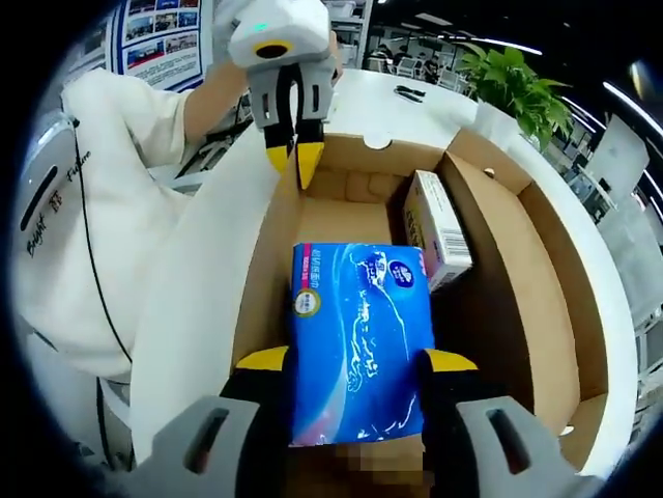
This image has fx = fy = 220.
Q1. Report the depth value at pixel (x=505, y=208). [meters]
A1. approx. 0.18 meters

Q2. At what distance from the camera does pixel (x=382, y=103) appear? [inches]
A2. approx. 22 inches

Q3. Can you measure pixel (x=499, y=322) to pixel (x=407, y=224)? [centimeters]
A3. approx. 15 centimeters

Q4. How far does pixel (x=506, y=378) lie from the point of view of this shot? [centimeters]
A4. approx. 9 centimeters

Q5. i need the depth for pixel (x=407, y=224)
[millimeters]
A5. approx. 232 millimeters

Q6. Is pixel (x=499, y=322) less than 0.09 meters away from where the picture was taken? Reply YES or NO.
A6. NO

